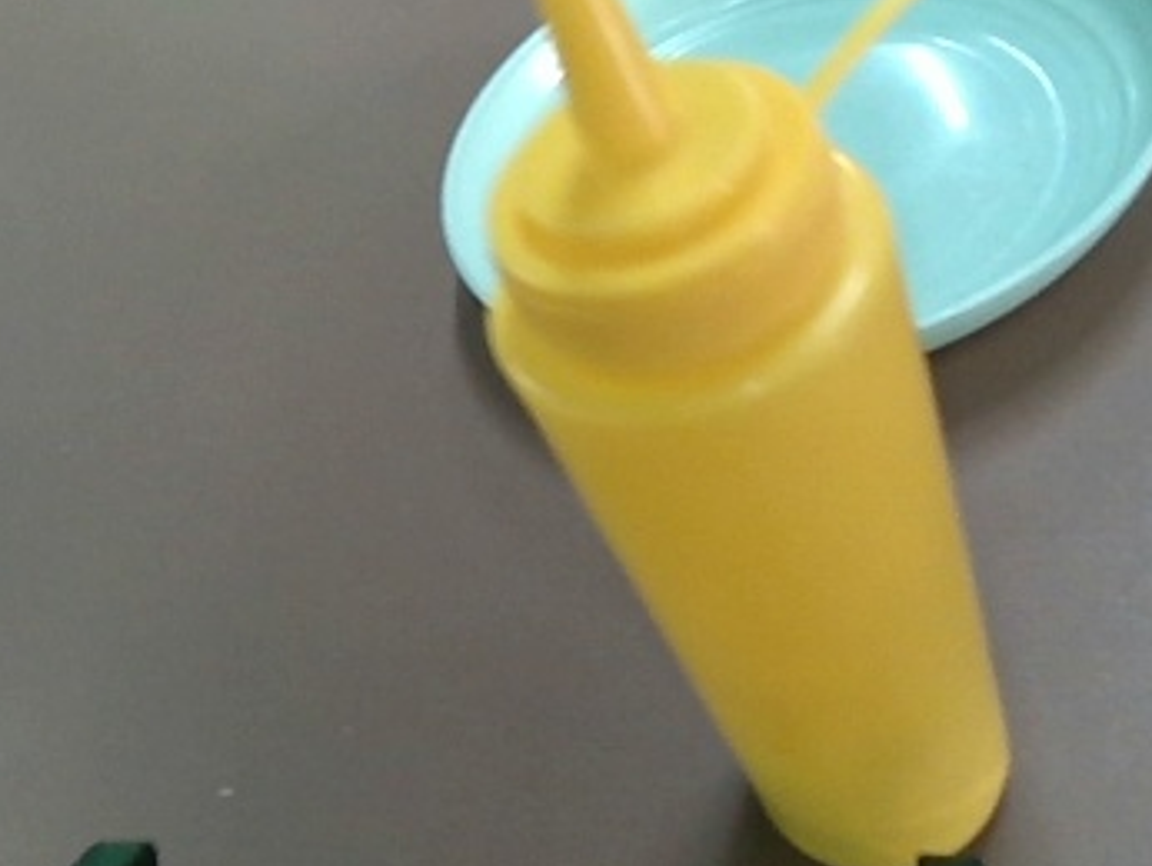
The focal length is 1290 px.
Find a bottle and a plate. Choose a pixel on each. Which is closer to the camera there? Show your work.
Bottle: pixel (704, 331), depth ≈ 12.7 cm
Plate: pixel (1013, 108), depth ≈ 34.3 cm
Comparison: 12.7 < 34.3
Closer to the camera: bottle
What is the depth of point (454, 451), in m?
0.333
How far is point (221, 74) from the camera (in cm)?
50.6
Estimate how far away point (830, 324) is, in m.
0.131
